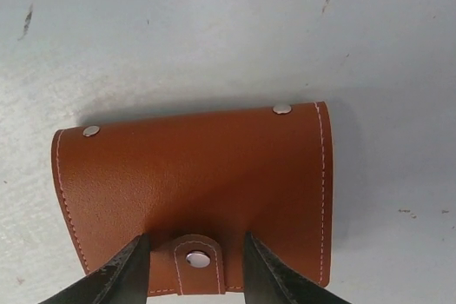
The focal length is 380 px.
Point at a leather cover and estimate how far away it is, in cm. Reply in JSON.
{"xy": [194, 178], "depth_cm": 13.7}
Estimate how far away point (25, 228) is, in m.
0.190
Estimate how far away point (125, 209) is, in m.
0.144
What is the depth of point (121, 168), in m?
0.140
